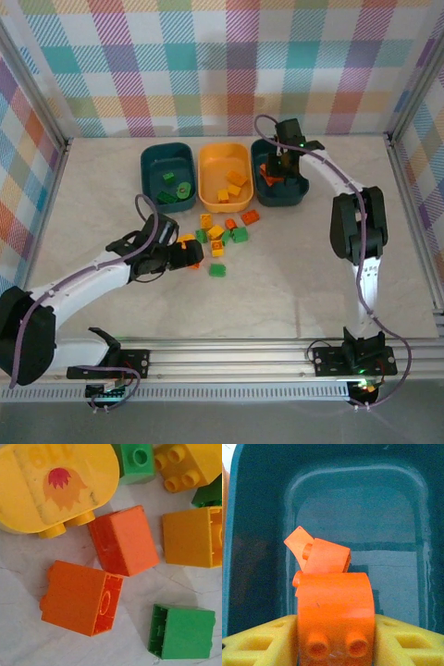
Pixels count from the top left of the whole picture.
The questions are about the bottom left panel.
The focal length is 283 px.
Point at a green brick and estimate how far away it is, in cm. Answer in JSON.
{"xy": [181, 632], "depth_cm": 17.3}
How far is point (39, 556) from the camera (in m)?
0.15
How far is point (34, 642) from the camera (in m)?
0.15
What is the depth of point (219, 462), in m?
0.16
